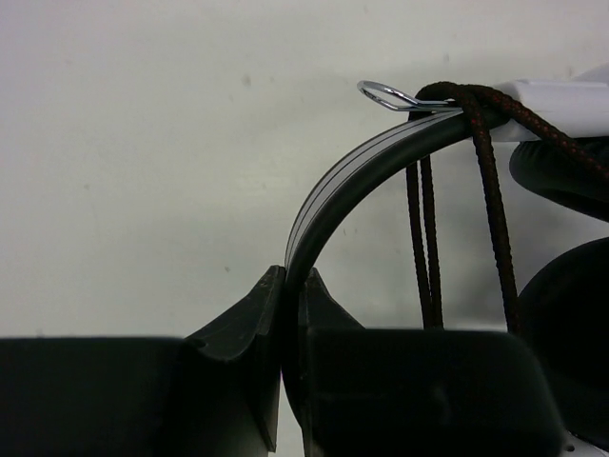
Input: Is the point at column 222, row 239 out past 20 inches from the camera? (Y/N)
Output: N
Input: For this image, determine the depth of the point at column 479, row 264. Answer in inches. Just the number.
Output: 9.7
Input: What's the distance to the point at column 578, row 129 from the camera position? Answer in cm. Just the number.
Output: 11.3
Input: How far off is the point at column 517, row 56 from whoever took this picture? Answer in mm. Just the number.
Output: 235
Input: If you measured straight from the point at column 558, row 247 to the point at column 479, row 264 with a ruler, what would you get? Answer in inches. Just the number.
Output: 2.0
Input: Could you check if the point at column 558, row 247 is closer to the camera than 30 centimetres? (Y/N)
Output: Y
